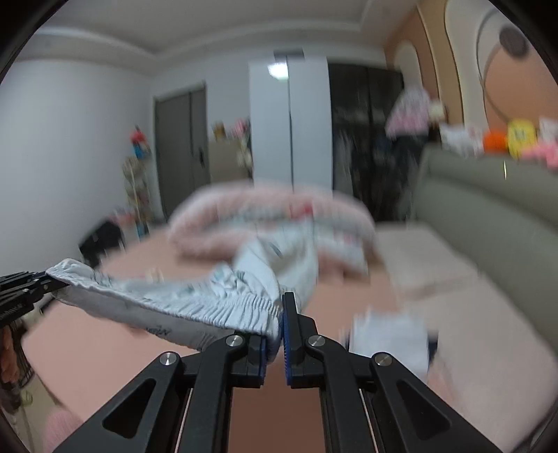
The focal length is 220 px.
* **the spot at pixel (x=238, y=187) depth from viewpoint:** 90.3 centimetres.
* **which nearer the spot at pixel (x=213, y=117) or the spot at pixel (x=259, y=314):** The spot at pixel (x=259, y=314).
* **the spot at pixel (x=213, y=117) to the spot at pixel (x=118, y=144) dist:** 126.1 centimetres.
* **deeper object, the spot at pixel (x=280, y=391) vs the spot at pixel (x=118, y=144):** The spot at pixel (x=118, y=144).
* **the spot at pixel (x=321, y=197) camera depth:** 83.4 centimetres.
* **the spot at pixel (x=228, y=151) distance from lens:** 205.7 centimetres.
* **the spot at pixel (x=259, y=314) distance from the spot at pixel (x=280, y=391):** 39.8 centimetres.
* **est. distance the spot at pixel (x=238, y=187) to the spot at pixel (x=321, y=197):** 35.9 centimetres.
